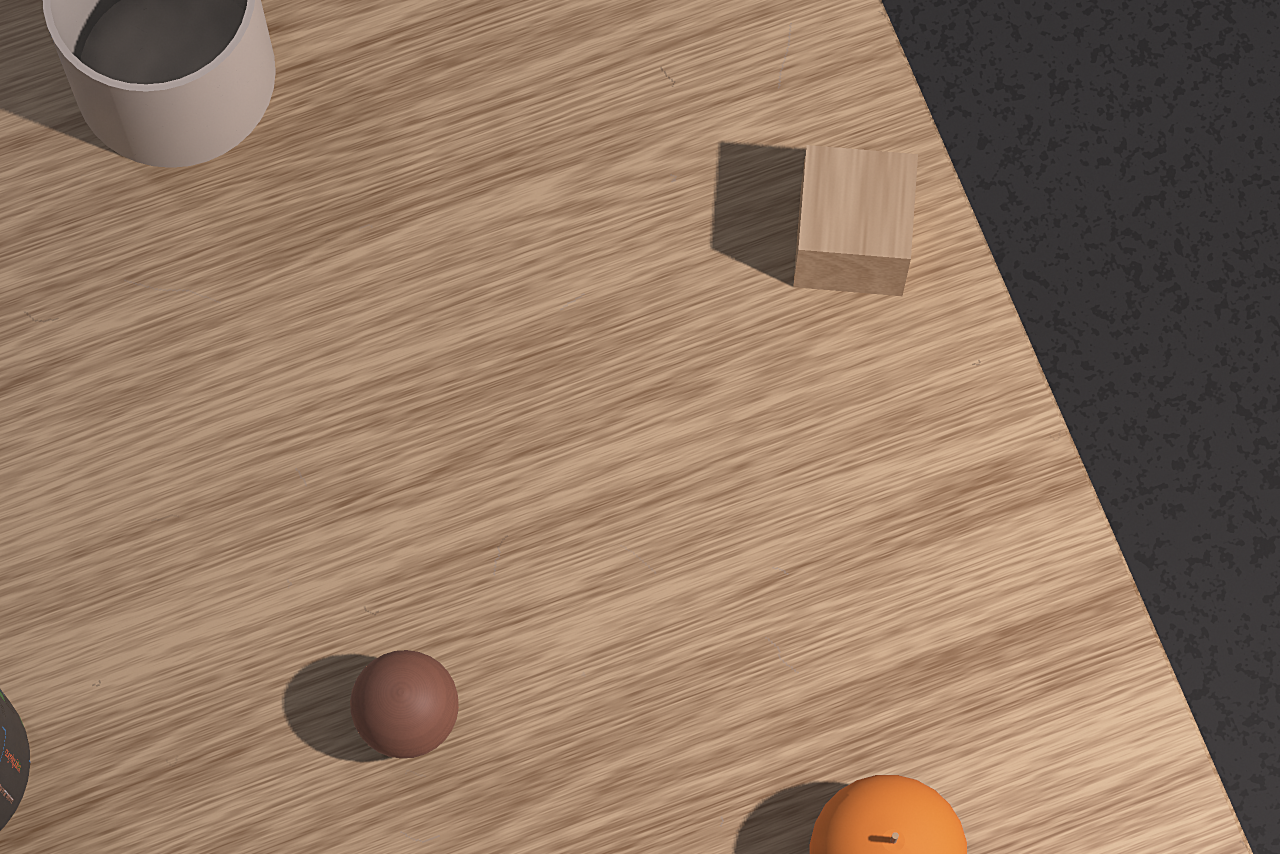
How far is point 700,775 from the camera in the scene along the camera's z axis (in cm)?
138.5

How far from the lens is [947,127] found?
7.422ft

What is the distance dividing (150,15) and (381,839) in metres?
0.364

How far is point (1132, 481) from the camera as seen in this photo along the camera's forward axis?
219.3 cm

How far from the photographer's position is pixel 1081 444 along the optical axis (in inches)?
86.61

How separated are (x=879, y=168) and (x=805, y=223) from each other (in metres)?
0.038

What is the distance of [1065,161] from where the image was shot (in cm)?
225.6

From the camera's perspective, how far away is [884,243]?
4.603 ft

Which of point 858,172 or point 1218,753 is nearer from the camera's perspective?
point 858,172

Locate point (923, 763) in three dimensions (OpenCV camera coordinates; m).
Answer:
(0.112, 0.133, 1.387)

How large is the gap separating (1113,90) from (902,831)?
103.9 cm

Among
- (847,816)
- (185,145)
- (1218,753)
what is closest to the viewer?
(847,816)

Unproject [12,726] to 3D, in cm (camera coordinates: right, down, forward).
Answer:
(-24.0, 11.5, 134.2)

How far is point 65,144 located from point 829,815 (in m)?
0.428

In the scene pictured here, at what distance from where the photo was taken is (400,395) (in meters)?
1.431

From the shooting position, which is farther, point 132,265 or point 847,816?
point 132,265

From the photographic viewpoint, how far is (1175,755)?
138.8 centimetres

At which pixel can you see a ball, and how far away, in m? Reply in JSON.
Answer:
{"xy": [404, 704], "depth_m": 1.350}
